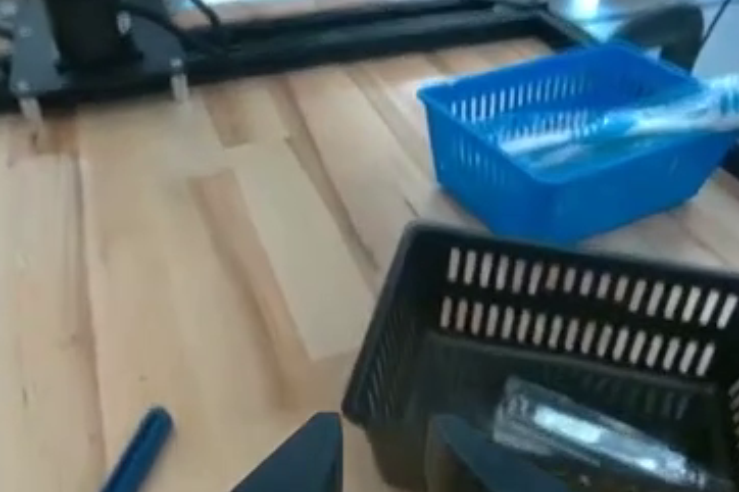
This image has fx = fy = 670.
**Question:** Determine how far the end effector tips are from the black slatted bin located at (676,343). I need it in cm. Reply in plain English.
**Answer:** Distance is 21.6 centimetres.

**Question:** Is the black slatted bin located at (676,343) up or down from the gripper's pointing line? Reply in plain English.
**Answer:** Move down.

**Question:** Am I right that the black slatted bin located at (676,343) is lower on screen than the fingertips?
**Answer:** No.

